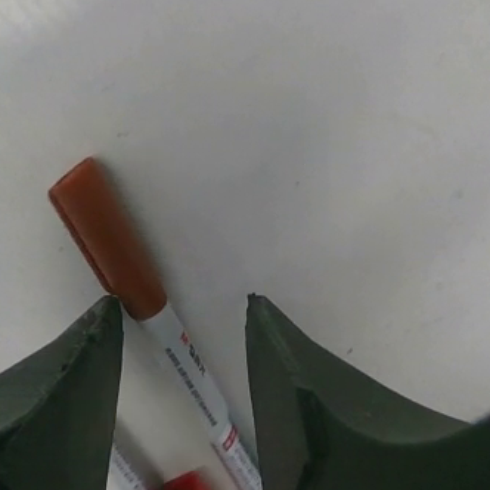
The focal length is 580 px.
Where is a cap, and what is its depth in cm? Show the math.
Location: (87, 204)
Edges: (86, 257), (134, 228)
Apparent size = √((134 - 86)² + (257 - 228)²) = 56 px
Real size ≈ 1.3 cm
Depth = focal length · real size / apparent size = 580 · 1.3 / 56 = 13.5 cm
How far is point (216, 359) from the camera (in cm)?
16.3
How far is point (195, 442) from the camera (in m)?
0.176
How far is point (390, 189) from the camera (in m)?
0.145
